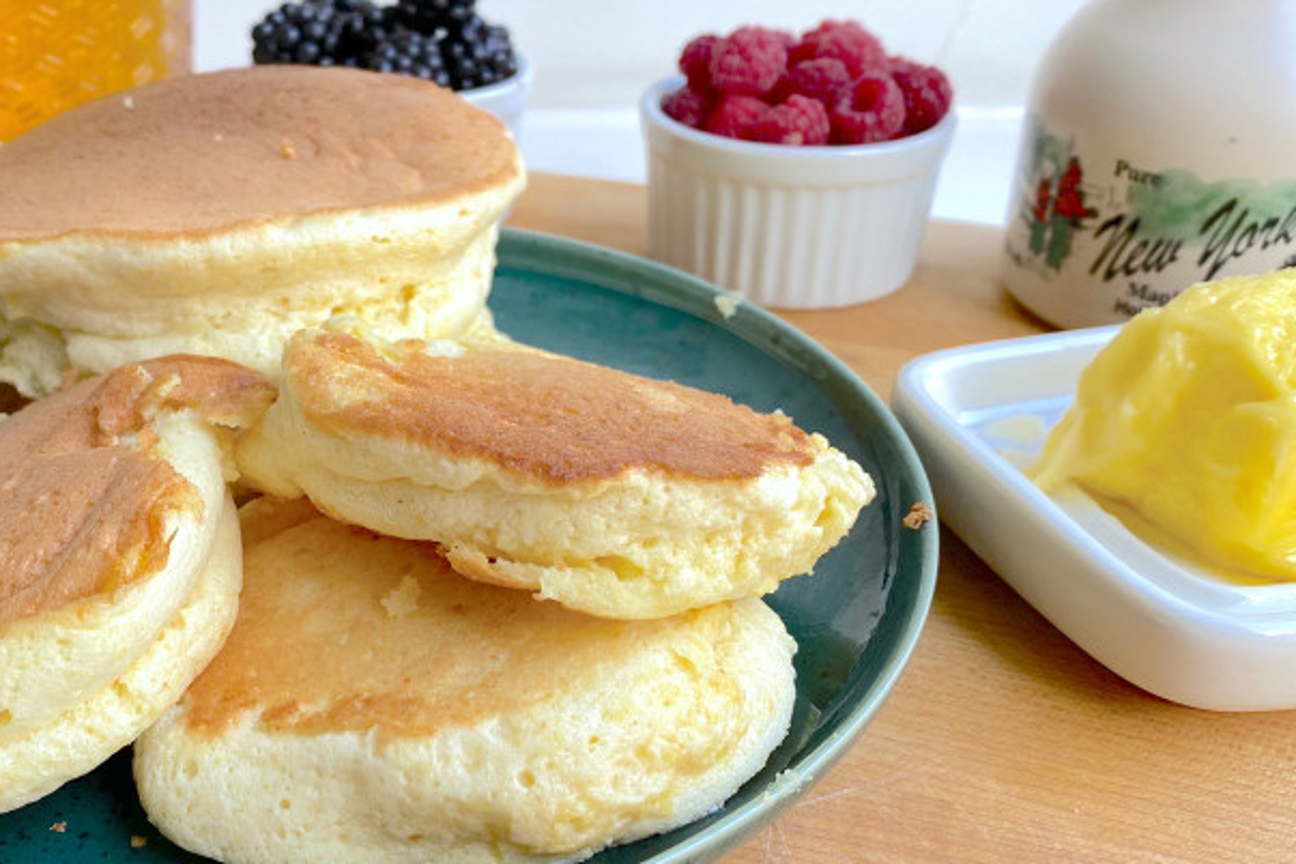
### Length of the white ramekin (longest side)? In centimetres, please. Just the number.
6.0

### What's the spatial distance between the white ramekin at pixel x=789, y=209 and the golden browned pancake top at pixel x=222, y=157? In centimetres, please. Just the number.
14.2

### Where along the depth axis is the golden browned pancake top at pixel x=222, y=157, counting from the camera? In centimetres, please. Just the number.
32.2

